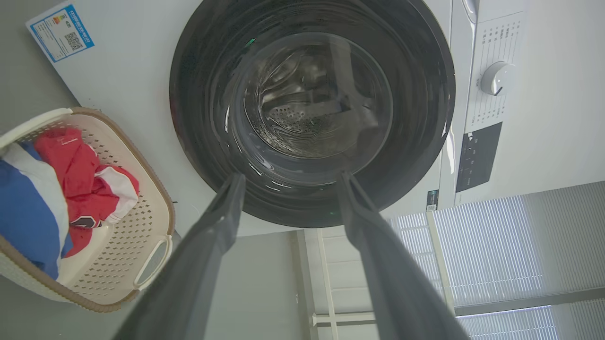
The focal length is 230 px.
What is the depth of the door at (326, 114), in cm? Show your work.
Physical size ≈ 49.2 cm
Edges: (172, 114), (453, 114)
Size in the image = 453 - 172 = 281 px
Distance from the camera = focal length · physical size / size in the image = 230 · 49.2 / 281 = 40.3 cm
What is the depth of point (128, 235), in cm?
48.8
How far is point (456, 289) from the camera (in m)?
1.567
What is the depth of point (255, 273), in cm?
114.7
